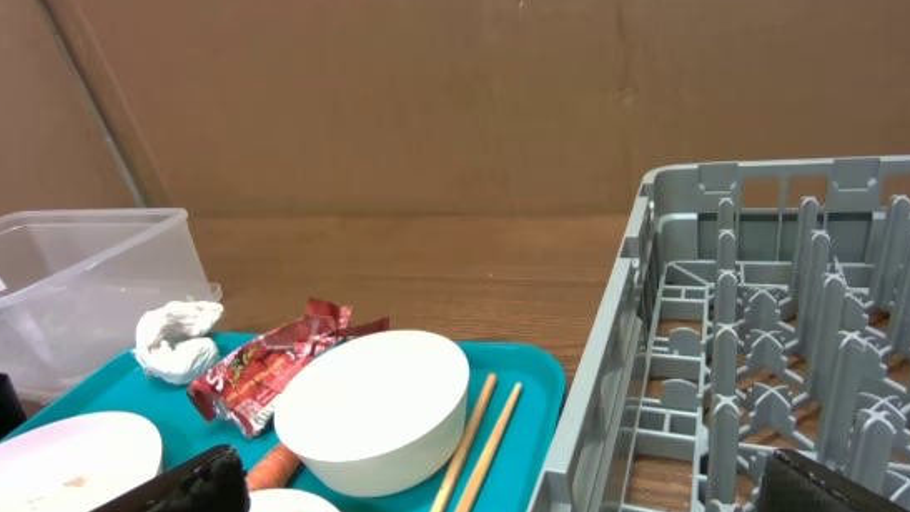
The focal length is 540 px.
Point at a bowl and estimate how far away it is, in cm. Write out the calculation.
Pixel: (370, 406)
Opposite edges: (316, 473), (448, 341)
Size in the image = √((448 − 316)² + (473 − 341)²) = 187 px
Real size ≈ 11.2 cm
Depth = focal length × real size ÷ size in the image = 540 × 11.2 ÷ 187 = 32.3 cm
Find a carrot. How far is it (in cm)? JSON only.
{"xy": [270, 474], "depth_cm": 31.9}
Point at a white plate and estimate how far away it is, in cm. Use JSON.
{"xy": [100, 446], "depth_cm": 38.0}
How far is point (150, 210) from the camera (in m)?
0.573
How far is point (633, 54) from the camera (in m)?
0.543
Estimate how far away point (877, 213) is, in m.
0.397
